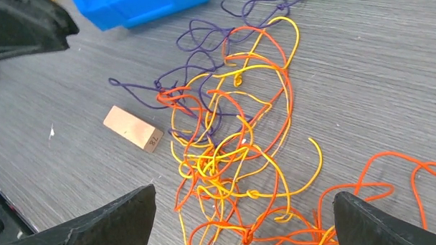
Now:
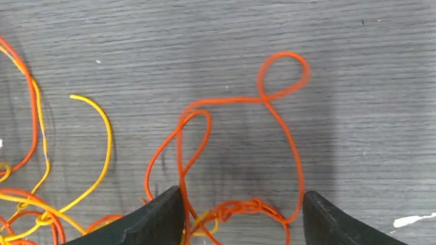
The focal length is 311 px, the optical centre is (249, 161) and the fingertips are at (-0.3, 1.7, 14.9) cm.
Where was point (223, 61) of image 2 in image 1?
[421, 158]
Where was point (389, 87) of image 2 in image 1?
out of view
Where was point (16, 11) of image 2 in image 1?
[304, 81]
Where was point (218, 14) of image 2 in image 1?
[435, 132]
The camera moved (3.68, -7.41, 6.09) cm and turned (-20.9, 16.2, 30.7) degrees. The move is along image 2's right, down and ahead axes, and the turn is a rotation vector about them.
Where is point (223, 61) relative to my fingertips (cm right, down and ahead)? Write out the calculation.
Match in image 1: (421, 158)
Lens distortion: small
Without the rotation = (421, 158) rotated by (20.9, -16.2, -30.7) degrees = (280, -19)
Parallax in y = -19 - 61 = -80 px
Pixels from centre = -19 - 161 = -180 px
Depth = (focal length * move down - pixels from centre * move ahead) / parallax = (311 * (-7.41) - (-180) * 6.09) / (-80) = (-2304.51 - (-1096.2)) / (-80) = -1208.31 / (-80) = 15.1 cm
Right of the camera = (x - centre x) * depth / focal length = (223 - 249) * 15.1 / 311 = -1.3 cm
Down from the camera = (y - centre y) * depth / focal length = (61 - 161) * 15.1 / 311 = -4.9 cm
From the fingertips = (right, down, depth) - fingertips = (-1.3, -4.9, 15.1) - (-0.3, 1.7, 14.9) = (-1.0, -6.6, 0.2) cm
Is that point where the fingertips would close? no
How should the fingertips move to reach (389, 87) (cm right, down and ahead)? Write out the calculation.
Match in image 1: out of view, so can't triangulate
Estimated depth ~ 14.1 cm
Right of the camera = (x - centre x) * depth / focal length = (389 - 249) * 14.1 / 311 = 6.3 cm
Down from the camera = (y - centre y) * depth / focal length = (87 - 161) * 14.1 / 311 = -3.4 cm
From the fingertips = (right, down, depth) - fingertips = (6.3, -3.4, 14.1) - (-0.3, 1.7, 14.9) = (6.6, -5.1, -0.8) cm
Is that point where the fingertips would close? no
